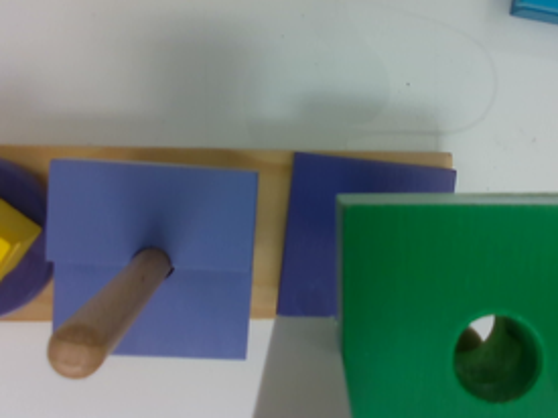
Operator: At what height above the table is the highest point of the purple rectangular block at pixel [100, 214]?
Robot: 9 cm
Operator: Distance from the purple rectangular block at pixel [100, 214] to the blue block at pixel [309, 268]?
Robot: 11 cm
